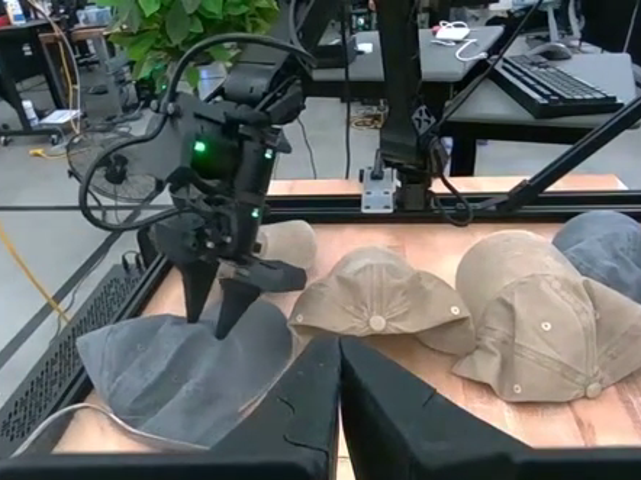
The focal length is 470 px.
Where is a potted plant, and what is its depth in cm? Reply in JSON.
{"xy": [161, 26], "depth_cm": 52.0}
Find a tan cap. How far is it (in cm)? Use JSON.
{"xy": [567, 335], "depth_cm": 44.2}
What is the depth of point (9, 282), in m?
2.451
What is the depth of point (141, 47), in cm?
53.7
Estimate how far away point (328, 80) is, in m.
1.117
